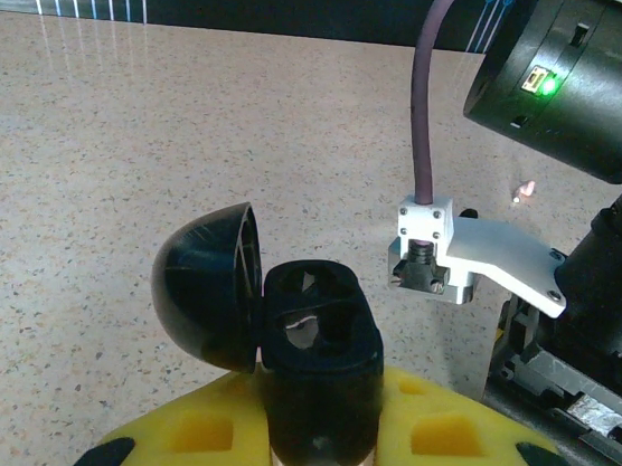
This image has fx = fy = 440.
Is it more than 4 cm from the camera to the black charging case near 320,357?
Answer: Yes
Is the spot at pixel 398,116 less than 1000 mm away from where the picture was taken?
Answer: Yes
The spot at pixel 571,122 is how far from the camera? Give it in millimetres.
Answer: Around 132 mm.
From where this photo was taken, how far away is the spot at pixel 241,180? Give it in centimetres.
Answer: Close to 35.8 cm.
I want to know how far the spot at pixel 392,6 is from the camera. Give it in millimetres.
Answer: Around 622 mm.
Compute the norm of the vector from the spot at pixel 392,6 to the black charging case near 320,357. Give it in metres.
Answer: Looks like 0.666 m.
